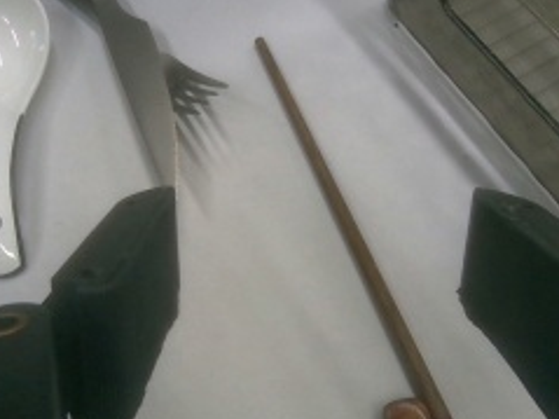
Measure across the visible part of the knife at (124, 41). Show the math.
True span ≈ 2.0 cm
Edges: (108, 47), (150, 32)
Apparent span = √((150 − 108)² + (47 − 32)²) = 45 px
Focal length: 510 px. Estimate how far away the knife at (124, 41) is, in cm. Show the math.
Distance = focal length × true span / apparent span = 510 × 2.0 / 45 = 22.7 cm
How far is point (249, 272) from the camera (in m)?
0.197
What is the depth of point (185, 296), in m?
0.194
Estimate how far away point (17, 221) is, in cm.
20.5
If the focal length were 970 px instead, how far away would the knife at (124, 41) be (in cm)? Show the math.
Distance = focal length × true span / apparent span = 970 × 2.0 / 45 = 43.1 cm
